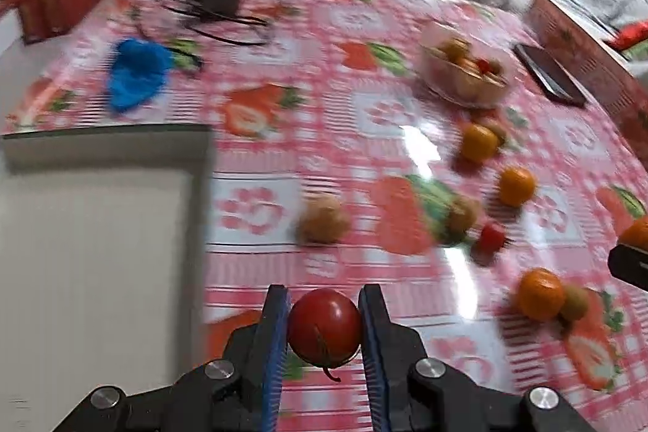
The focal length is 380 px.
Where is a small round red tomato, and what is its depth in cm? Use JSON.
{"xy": [323, 327], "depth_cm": 10.6}
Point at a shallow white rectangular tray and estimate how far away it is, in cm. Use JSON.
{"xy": [53, 275], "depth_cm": 21.0}
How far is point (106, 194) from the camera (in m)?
0.260
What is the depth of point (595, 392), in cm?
18.8
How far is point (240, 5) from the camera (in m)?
0.483
